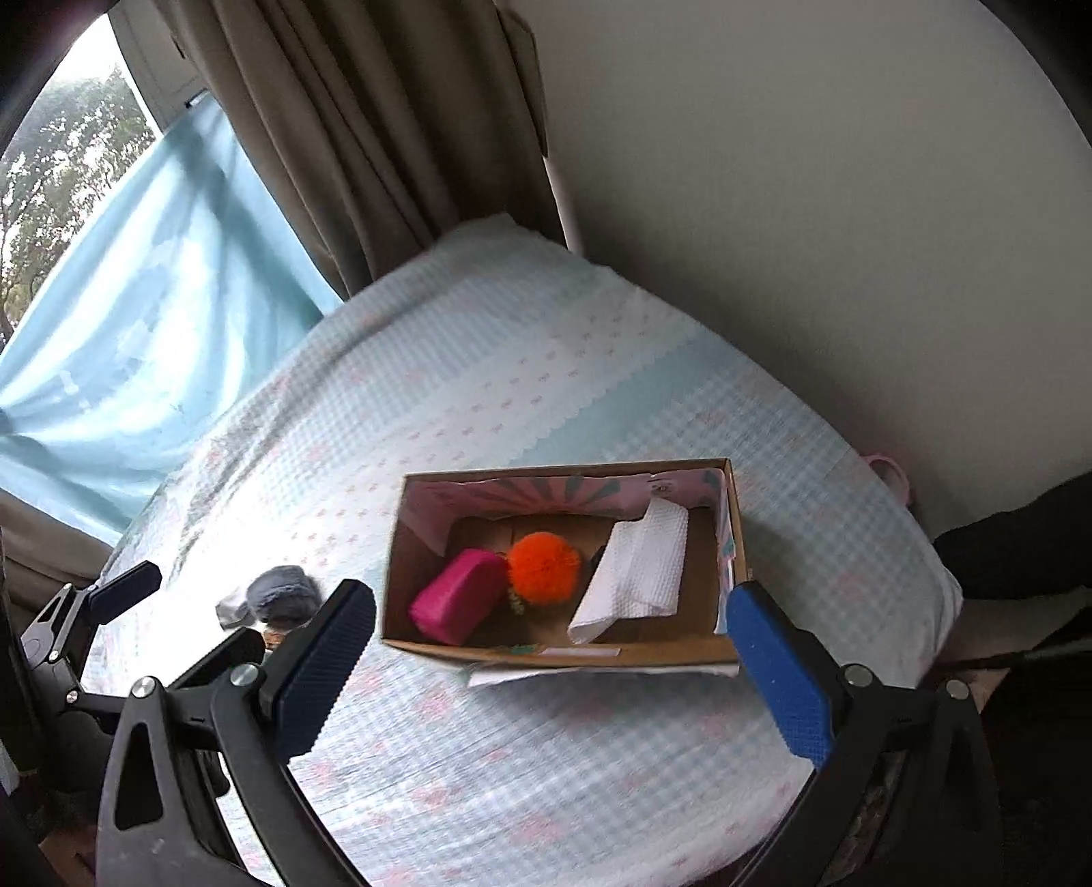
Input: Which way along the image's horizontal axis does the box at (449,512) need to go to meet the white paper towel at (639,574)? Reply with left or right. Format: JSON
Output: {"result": "right"}
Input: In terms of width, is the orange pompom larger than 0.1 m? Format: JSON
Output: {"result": false}
